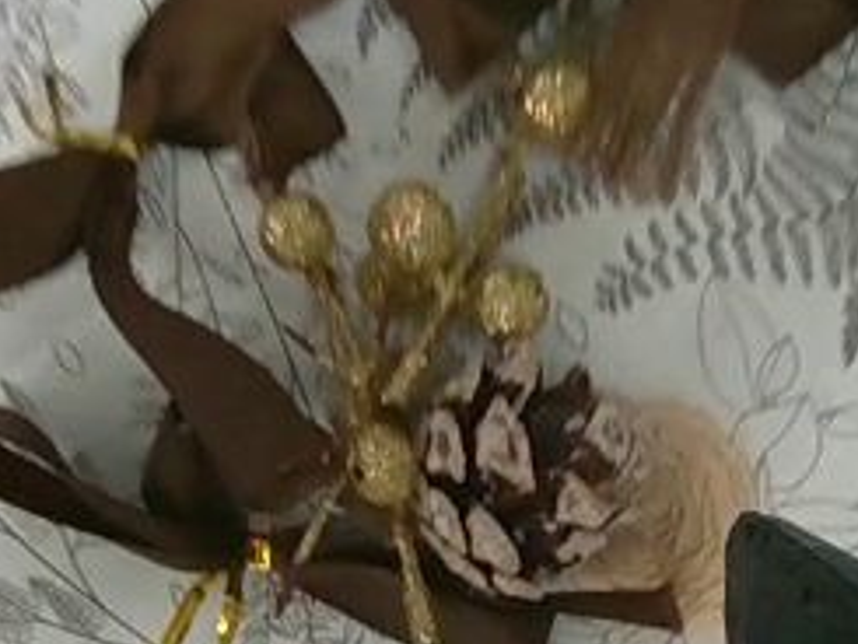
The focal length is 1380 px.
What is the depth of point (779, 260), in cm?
24.8
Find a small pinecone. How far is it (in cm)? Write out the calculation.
Location: (523, 456)
Edges: (439, 393), (597, 552)
Apparent size = √((597 − 439)² + (552 − 393)²) = 224 px
Actual size ≈ 3.5 cm
Depth = focal length × actual size ÷ apparent size = 1380 × 3.5 ÷ 224 = 21.6 cm
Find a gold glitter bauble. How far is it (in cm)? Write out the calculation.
Location: (414, 225)
Edges: (413, 183), (413, 274)
Apparent size = 274 − 183 = 91 px
Actual size ≈ 1.6 cm
Depth = focal length × actual size ÷ apparent size = 1380 × 1.6 ÷ 91 = 24.3 cm
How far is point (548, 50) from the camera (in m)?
0.252
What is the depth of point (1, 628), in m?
0.240
